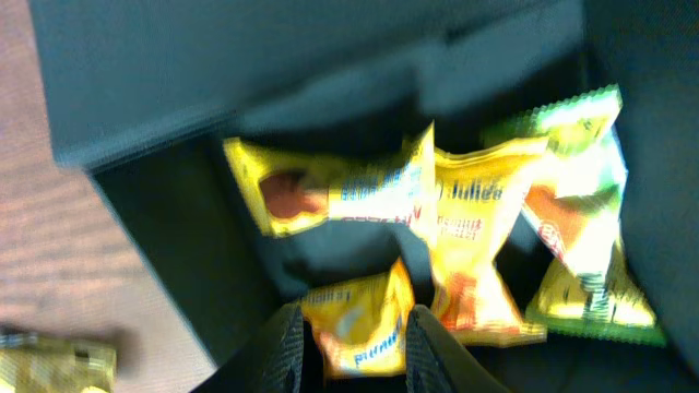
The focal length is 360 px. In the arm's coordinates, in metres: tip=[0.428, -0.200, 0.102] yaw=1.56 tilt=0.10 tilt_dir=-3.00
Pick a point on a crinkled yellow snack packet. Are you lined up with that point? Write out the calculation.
Crinkled yellow snack packet: pixel (301, 189)
Going straight down, the gripper lands at: (352, 222)
Error right in the image ≈ -0.022 m
Error up in the image ≈ 0.013 m
Image right, in the arm's axes = (cos(yaw), sin(yaw)) = (cos(1.56), sin(1.56)) = (0.011, 1.000)
Image up, in the arm's axes = (-sin(yaw), cos(yaw)) = (-1.000, 0.011)
Move = error right × image right + error up × image up = -0.022 × (0.011, 1.000) + 0.013 × (-1.000, 0.011) = (-0.013, -0.022) m
Target = tip + move = (0.428, -0.200) + (-0.013, -0.022) = (0.415, -0.222) m
Length of the move = √((-0.013)² + (-0.022)²) = 0.026 m
Lined up (within 0.02 m)? 0.026 ≥ 0.02, so no
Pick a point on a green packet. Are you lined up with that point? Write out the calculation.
Green packet: pixel (605, 312)
Going straight down, the gripper lands at: (352, 222)
Error right in the image ≈ 0.118 m
Error up in the image ≈ -0.042 m
Image right, in the arm's axes = (cos(yaw), sin(yaw)) = (cos(1.56), sin(1.56)) = (0.011, 1.000)
Image up, in the arm's axes = (-sin(yaw), cos(yaw)) = (-1.000, 0.011)
Move = error right × image right + error up × image up = 0.118 × (0.011, 1.000) + (-0.042) × (-1.000, 0.011) = (0.043, 0.118) m
Target = tip + move = (0.428, -0.200) + (0.043, 0.118) = (0.471, -0.082) m
Length of the move = √(0.043² + 0.118²) = 0.126 m
Lined up (within 0.02 m)? 0.126 ≥ 0.02, so no
